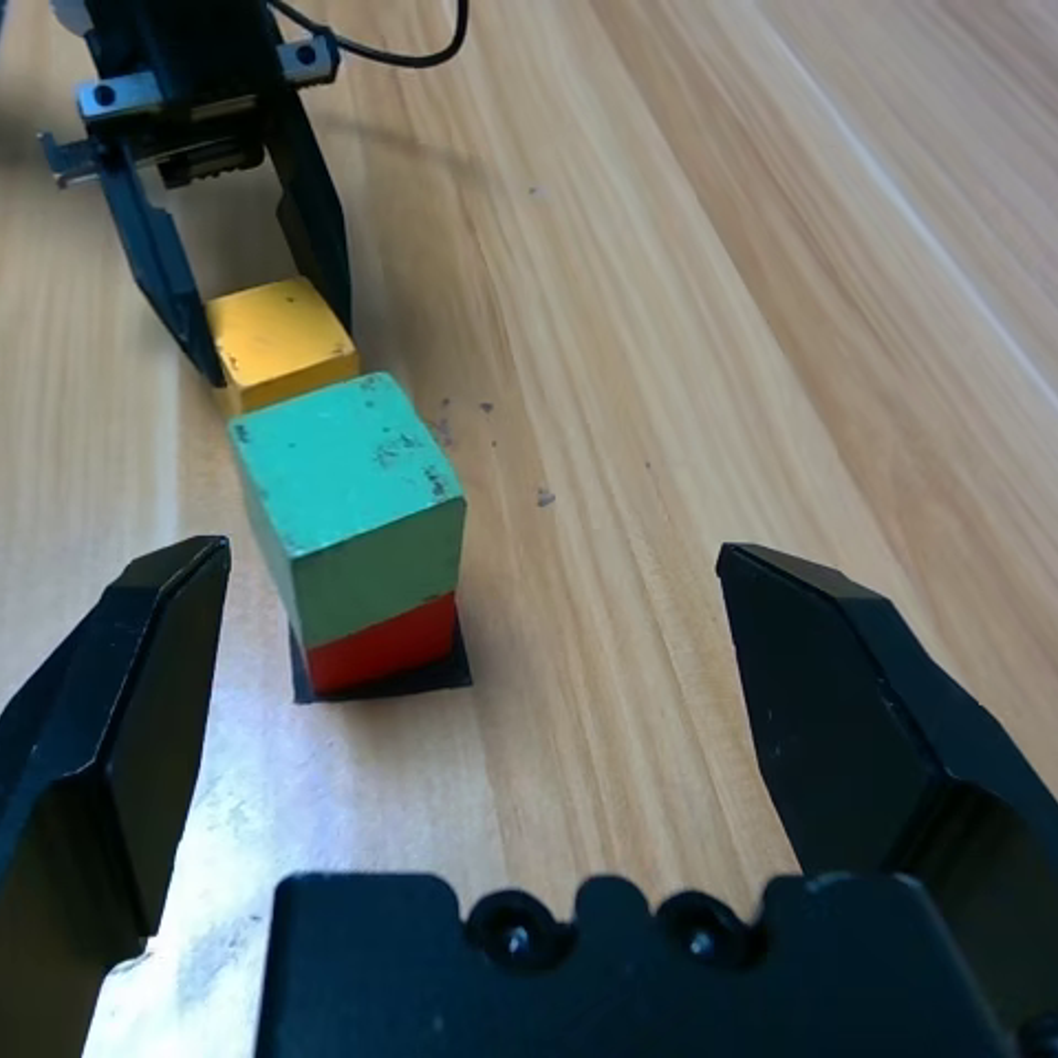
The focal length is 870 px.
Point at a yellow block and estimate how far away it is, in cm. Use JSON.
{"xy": [285, 347], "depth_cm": 26.9}
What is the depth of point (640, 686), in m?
0.233
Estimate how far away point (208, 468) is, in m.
0.276
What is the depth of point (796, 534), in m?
0.262
